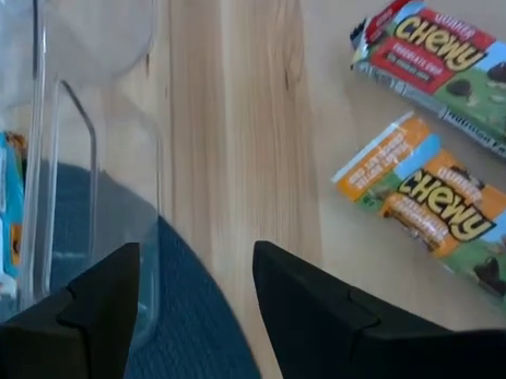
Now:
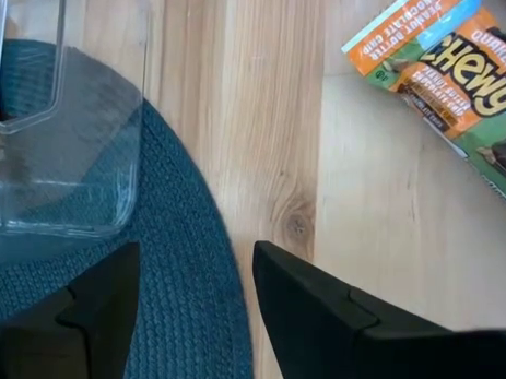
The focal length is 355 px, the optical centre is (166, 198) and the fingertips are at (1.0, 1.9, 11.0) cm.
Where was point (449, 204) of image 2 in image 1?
[448, 311]
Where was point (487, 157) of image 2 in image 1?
[473, 278]
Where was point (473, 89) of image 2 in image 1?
[448, 217]
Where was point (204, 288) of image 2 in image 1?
out of view
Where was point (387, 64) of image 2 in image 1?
[372, 192]
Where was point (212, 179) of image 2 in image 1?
[228, 289]
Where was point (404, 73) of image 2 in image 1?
[387, 202]
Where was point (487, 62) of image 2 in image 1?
[455, 195]
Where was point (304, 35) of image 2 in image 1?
[297, 161]
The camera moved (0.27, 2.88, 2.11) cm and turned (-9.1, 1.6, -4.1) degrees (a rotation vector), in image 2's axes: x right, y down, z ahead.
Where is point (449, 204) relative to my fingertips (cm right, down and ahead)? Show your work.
Match in image 1: (448, 311)
Lens distortion: small
Corrected for the turn = (448, 311) rotated by (9.1, -1.6, 4.1) degrees = (415, 268)
Disparity in y = 268 − 204 = 64 px
Pixels from centre = 268 − 198 = 70 px
Depth = (focal length × move down − pixels from centre × move ahead) / disparity = (355 × 2.88 − 70 × 2.11) / 64 = (1022.4 − 147.7) / 64 = 874.7 / 64 = 13.7 cm
Right of the camera ≈ 11.1 cm
Down from the camera ≈ 0.2 cm
From the fingertips = (right, down, depth) − fingertips = (11.1, 0.2, 13.7) − (1.0, 1.9, 11.0) = (10.1, -1.7, 2.7) cm
Would the fingertips close on that exact spot? no
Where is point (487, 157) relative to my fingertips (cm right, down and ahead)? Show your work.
Match in image 1: (473, 278)
Lens distortion: small
Corrected for the turn = (473, 278) rotated by (9.1, -1.6, 4.1) degrees = (444, 239)
Disparity in y = 239 − 157 = 82 px
Pixels from centre = 239 − 198 = 41 px
Depth = (focal length × move down − pixels from centre × move ahead) / disparity = (355 × 2.88 − 41 × 2.11) / 82 = (1022.4 − 86.51) / 82 = 935.89 / 82 = 11.4 cm
Right of the camera ≈ 10.5 cm
Down from the camera ≈ -1.3 cm
From the fingertips = (right, down, depth) − fingertips = (10.5, -1.3, 11.4) − (1.0, 1.9, 11.0) = (9.5, -3.2, 0.4) cm
Would the fingertips close on that exact spot? no
